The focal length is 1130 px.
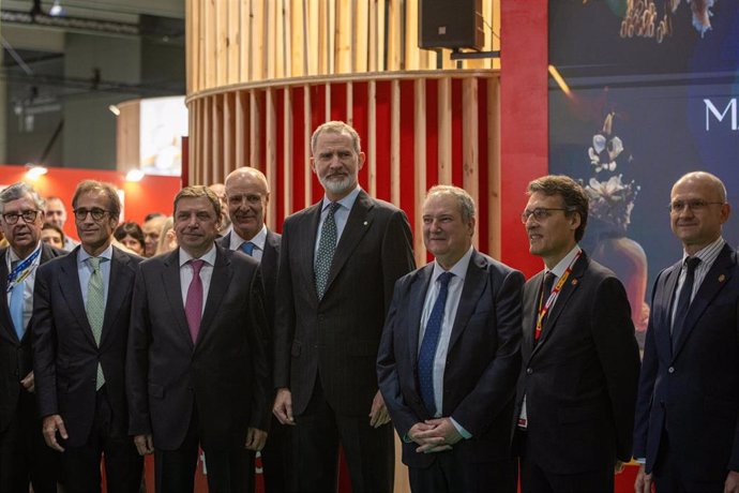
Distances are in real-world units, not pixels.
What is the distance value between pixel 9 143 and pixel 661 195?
19.6 metres

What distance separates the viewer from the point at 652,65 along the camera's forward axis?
562 centimetres

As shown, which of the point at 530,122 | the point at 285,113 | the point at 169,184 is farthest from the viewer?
the point at 169,184

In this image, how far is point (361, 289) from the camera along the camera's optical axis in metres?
4.62

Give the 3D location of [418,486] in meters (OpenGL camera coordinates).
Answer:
(0.19, -0.92, -4.38)

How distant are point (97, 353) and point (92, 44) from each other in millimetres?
17764

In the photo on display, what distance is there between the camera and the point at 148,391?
15.8 feet

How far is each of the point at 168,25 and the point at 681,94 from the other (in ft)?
50.2

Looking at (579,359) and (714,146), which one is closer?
(579,359)

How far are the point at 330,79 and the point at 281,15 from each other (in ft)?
1.89

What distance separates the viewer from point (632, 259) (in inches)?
222

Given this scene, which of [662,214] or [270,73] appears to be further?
[270,73]

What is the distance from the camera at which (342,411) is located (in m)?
4.59

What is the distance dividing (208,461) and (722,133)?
9.37 feet

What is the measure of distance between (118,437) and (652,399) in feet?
7.40

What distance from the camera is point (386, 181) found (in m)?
6.84

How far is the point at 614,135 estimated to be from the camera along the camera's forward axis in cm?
568

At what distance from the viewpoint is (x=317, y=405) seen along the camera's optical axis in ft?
15.1

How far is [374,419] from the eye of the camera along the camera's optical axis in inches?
179

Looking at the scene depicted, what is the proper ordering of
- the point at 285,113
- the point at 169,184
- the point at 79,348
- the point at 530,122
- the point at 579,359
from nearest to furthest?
the point at 579,359 < the point at 79,348 < the point at 530,122 < the point at 285,113 < the point at 169,184

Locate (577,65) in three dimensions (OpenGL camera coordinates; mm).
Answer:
(1056, 915, -5750)

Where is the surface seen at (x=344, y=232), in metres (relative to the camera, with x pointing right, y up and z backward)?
(-0.10, 0.06, -4.65)
